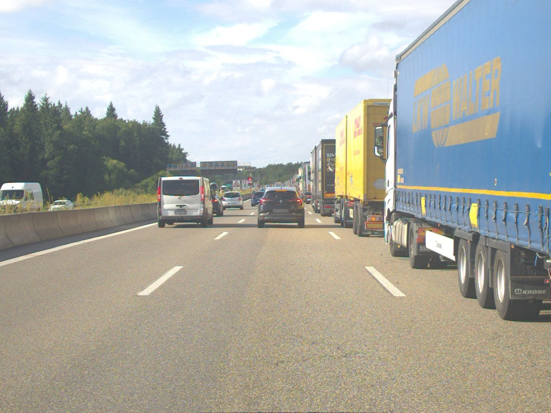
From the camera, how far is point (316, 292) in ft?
56.5

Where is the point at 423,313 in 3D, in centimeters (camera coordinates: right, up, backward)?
(176, -127, -1405)

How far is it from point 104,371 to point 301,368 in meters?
1.65

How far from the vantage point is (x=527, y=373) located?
989 centimetres

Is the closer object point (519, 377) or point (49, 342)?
point (519, 377)

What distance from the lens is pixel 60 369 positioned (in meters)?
10.0

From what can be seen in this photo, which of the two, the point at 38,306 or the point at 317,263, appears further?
the point at 317,263

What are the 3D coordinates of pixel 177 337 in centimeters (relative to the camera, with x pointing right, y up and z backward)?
(-100, -132, -1201)

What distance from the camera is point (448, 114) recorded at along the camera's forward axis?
714 inches

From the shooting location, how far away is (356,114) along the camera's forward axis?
41.9 meters

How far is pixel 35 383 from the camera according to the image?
30.4 ft

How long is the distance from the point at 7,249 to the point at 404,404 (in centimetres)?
2126

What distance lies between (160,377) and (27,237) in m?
22.0

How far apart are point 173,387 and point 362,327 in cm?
430

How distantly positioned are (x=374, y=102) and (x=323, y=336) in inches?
847

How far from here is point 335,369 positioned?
989cm

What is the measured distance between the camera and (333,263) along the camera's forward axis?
77.2 ft

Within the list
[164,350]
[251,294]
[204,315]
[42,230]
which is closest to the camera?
[164,350]

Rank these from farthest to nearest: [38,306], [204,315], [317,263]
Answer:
[317,263], [38,306], [204,315]

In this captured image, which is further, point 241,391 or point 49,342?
point 49,342

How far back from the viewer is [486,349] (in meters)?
11.0

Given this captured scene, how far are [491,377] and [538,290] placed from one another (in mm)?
3087

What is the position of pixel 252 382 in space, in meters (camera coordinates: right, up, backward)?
(-0.18, -1.35, -9.15)
